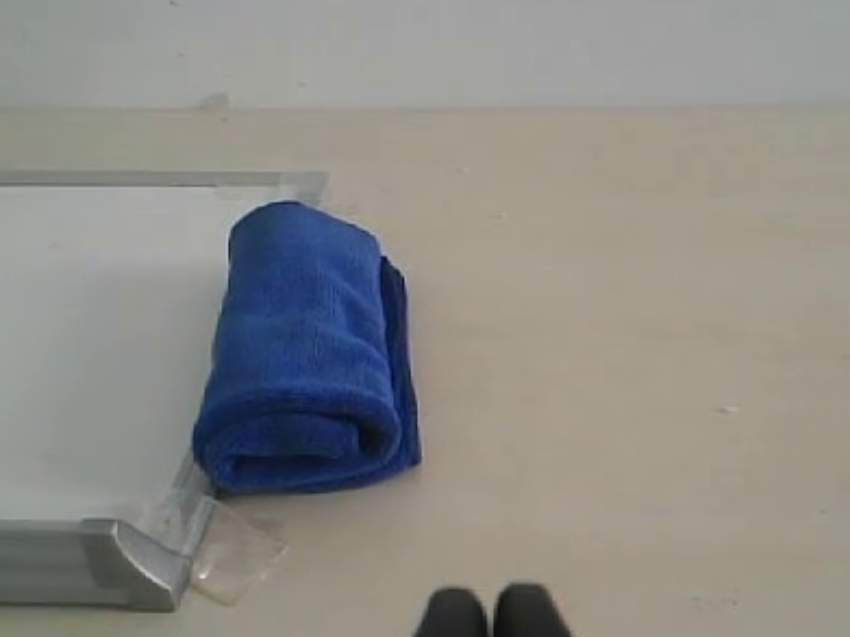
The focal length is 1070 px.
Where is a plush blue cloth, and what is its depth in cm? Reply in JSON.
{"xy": [309, 409], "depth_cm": 37.0}
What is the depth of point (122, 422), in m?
0.421
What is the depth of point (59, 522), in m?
0.336
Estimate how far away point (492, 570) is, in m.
0.358
